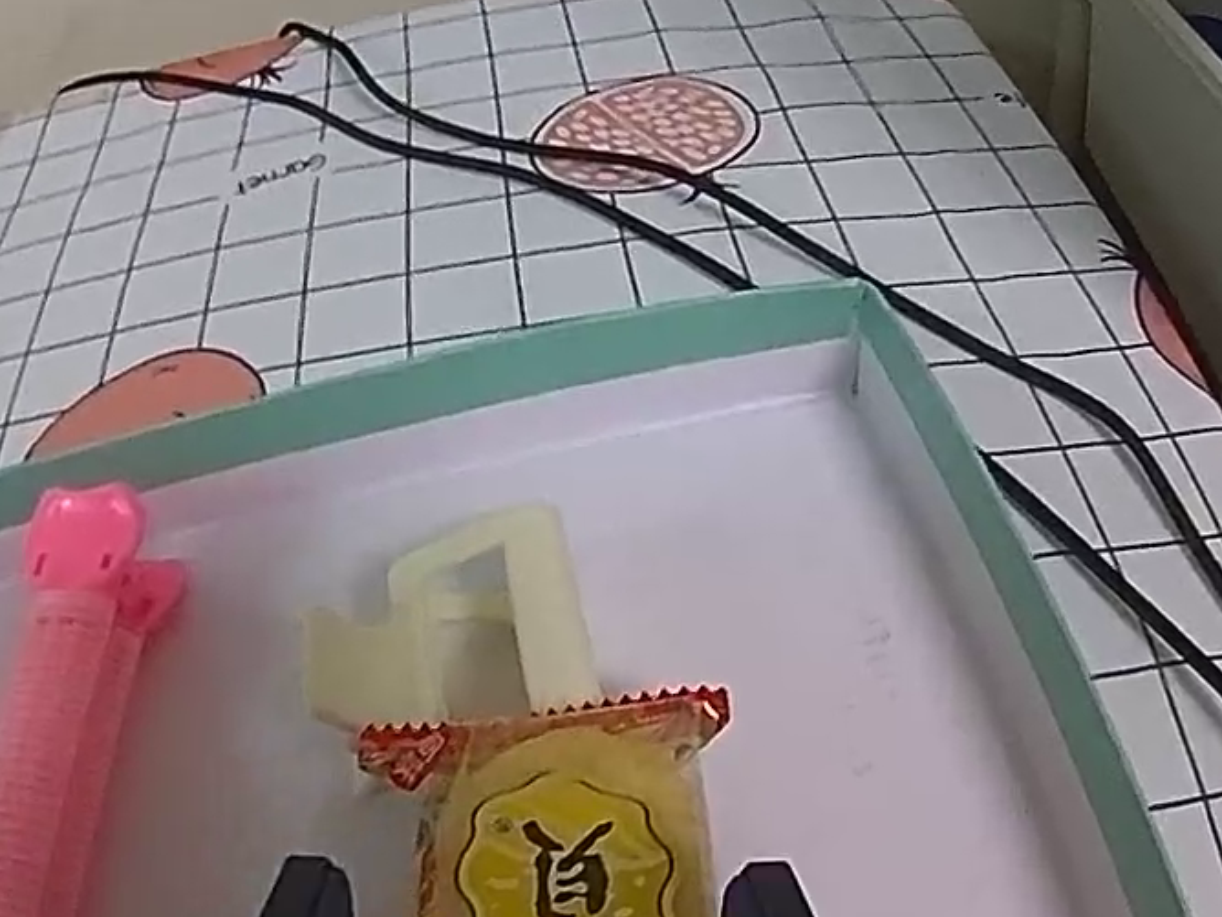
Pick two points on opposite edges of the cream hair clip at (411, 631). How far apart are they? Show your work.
True span ~ 4.8 cm
Edges: (304, 655), (579, 596)
Apparent span = sqrt((579 - 304)**2 + (655 - 596)**2) = 281 px
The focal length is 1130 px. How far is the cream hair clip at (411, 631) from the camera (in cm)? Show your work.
Distance from the camera = focal length * true span / apparent span = 1130 * 4.8 / 281 = 19.3 cm
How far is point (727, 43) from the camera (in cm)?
34.7
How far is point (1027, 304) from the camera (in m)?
0.26
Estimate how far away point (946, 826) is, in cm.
18.8
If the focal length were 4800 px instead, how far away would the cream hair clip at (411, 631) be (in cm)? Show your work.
Distance from the camera = focal length * true span / apparent span = 4800 * 4.8 / 281 = 82.0 cm
